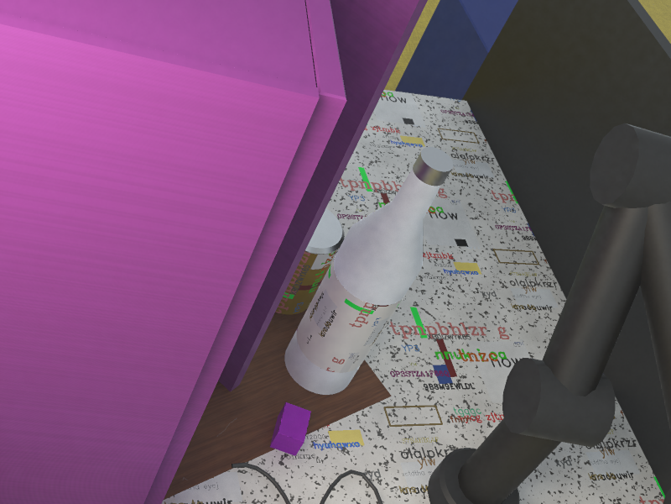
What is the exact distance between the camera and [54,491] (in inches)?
25.86

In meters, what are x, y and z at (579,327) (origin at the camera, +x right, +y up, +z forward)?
(0.202, -0.062, 0.771)

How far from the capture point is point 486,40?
2.425 metres

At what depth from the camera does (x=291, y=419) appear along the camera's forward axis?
895 millimetres

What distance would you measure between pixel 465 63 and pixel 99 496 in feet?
6.602

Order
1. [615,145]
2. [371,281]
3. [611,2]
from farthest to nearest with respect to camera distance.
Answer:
[611,2]
[371,281]
[615,145]

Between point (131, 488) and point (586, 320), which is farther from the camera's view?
point (586, 320)

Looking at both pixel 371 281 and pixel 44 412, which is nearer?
pixel 44 412

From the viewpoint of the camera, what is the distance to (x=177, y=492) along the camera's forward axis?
83.2 centimetres

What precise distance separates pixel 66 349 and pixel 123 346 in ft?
0.107

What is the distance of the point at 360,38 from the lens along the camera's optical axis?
65.1cm

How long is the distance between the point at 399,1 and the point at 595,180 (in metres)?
0.248

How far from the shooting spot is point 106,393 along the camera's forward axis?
0.575 metres

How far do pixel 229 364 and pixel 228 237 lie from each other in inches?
17.27

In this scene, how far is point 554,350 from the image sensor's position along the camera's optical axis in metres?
0.789

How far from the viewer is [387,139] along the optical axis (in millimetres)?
1305

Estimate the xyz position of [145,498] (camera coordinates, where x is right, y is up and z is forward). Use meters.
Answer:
(-0.138, -0.179, 0.676)
